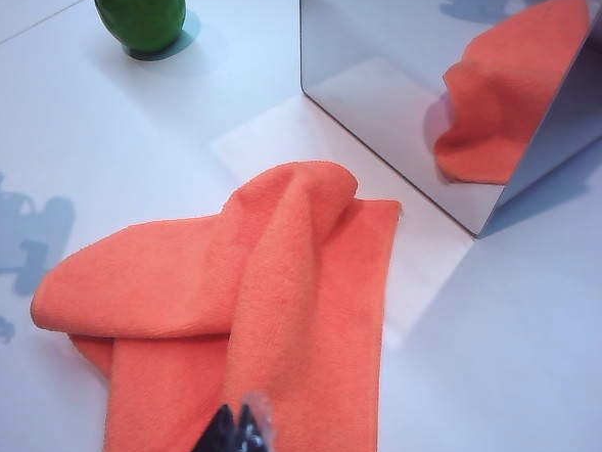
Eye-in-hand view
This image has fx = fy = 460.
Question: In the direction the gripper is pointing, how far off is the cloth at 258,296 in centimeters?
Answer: Looks like 14 cm.

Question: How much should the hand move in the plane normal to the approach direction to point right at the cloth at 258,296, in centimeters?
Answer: Move 1 cm left and 8 cm down.

